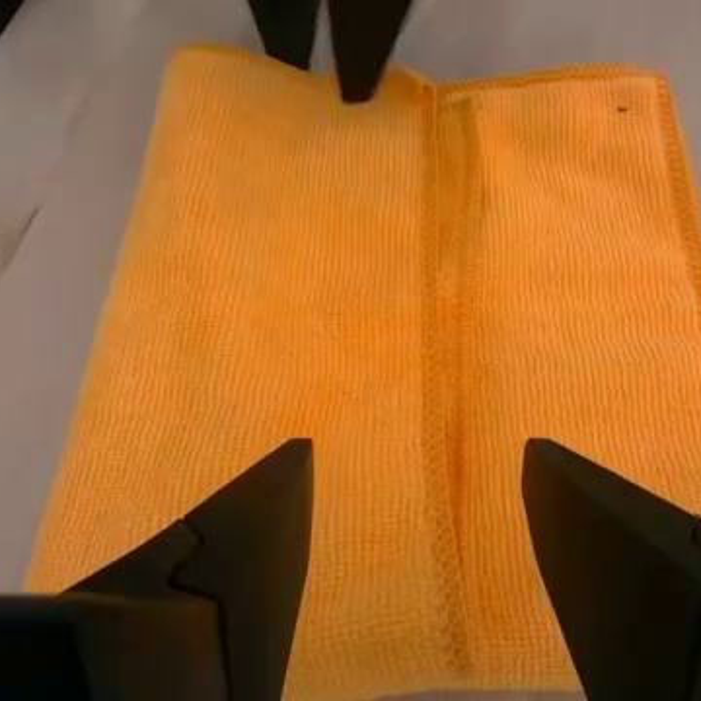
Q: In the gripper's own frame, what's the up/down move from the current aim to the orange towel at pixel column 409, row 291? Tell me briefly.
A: 5 millimetres up in the tool frame.
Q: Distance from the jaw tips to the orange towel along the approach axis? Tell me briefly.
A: Approximately 97 millimetres.
